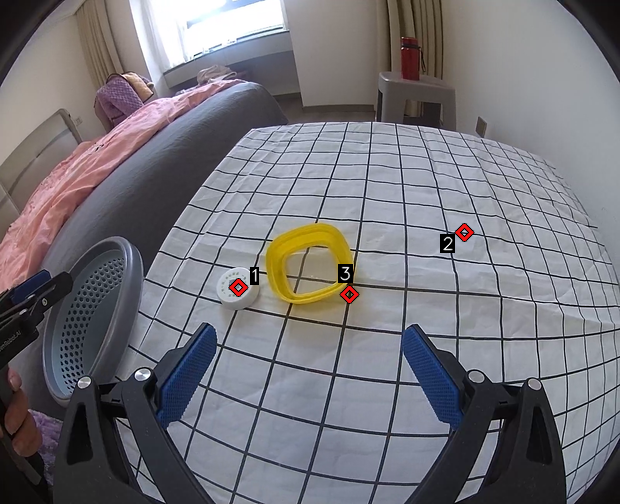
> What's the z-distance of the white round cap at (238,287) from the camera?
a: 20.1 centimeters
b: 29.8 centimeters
a
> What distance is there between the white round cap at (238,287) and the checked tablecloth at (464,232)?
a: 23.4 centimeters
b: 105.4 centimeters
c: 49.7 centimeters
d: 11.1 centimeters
a
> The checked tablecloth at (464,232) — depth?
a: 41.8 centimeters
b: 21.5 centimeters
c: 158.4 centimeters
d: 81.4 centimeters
b
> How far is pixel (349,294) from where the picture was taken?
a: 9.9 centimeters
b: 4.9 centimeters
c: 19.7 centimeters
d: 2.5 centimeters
c
